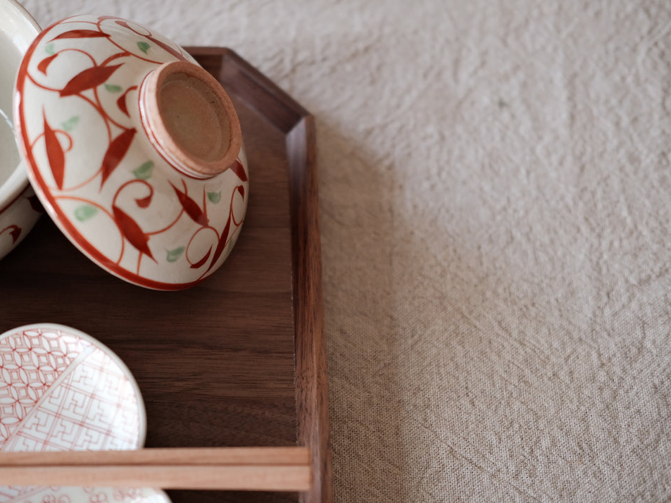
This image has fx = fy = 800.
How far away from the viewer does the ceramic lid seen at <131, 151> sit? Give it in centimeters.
approx. 30.7 cm
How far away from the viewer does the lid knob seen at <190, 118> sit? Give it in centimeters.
approx. 32.2 cm
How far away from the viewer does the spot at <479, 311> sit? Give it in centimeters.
approx. 41.6 cm
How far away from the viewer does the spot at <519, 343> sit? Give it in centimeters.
approx. 40.9 cm
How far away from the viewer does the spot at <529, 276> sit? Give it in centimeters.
approx. 42.8 cm
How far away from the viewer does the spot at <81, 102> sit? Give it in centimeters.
approx. 30.5 cm
